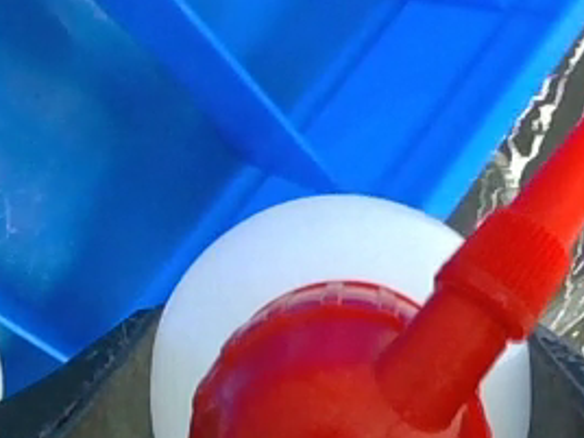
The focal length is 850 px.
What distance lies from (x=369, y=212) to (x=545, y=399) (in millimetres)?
38

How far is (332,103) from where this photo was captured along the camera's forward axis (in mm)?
297

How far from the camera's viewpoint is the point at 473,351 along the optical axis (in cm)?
8.7

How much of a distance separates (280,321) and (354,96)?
0.200 metres

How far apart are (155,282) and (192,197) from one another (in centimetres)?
3.0

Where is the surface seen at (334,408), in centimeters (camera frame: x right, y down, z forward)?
(0.5, 2.0, 8.9)

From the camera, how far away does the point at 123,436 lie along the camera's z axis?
0.105 m

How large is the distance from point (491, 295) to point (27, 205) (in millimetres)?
193

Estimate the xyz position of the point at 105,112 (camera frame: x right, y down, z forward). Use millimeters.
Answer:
(-55, -32, 258)

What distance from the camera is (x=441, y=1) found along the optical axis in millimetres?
292

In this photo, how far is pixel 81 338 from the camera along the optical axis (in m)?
0.273

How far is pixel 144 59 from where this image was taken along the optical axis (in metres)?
0.261

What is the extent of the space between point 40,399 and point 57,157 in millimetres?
162

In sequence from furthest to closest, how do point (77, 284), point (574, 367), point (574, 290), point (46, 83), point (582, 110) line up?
point (574, 290), point (582, 110), point (77, 284), point (46, 83), point (574, 367)

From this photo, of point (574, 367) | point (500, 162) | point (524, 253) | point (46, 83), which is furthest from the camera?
point (500, 162)

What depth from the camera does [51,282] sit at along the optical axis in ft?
0.860

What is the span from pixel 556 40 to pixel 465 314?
0.193 metres

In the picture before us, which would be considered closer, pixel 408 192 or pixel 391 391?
pixel 391 391

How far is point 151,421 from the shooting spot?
0.403ft

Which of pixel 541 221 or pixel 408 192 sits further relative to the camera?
pixel 408 192

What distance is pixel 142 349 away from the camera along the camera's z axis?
12.4 centimetres

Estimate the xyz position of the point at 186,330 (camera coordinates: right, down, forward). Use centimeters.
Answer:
(-1.5, 1.6, 12.5)

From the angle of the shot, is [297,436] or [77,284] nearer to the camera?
[297,436]
